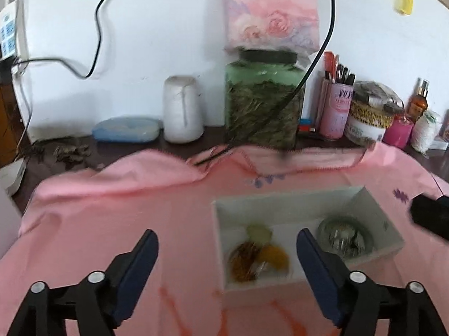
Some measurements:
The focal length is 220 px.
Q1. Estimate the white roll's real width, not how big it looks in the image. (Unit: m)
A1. 0.071

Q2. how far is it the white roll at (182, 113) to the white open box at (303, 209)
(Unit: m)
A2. 0.252

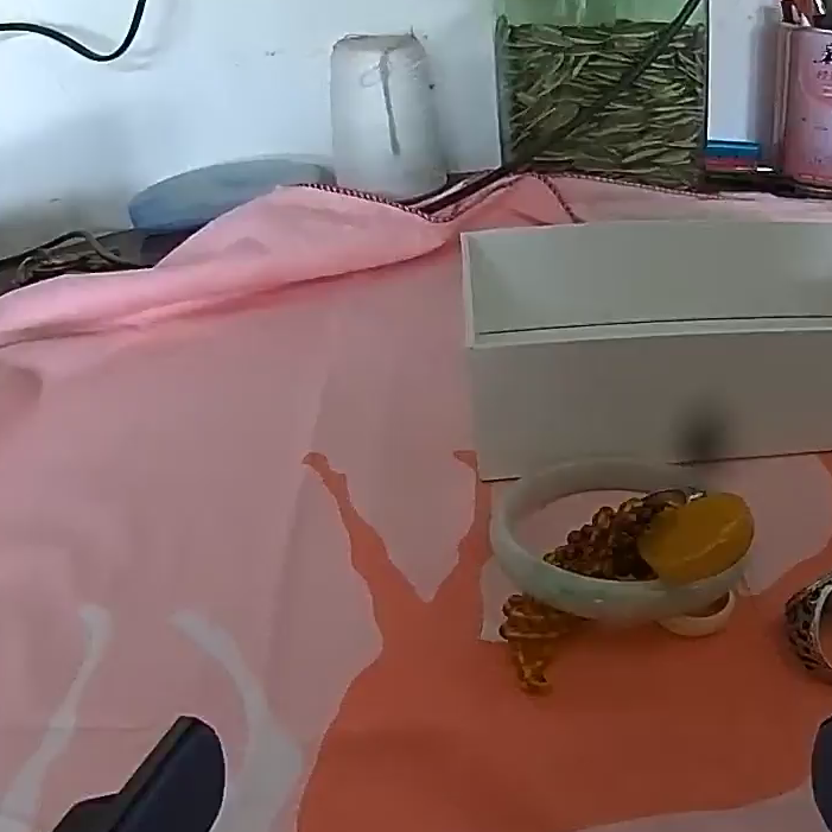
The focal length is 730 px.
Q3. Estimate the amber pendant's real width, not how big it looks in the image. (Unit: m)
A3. 0.018

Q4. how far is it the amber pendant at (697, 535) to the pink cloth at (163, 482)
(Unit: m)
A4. 0.182

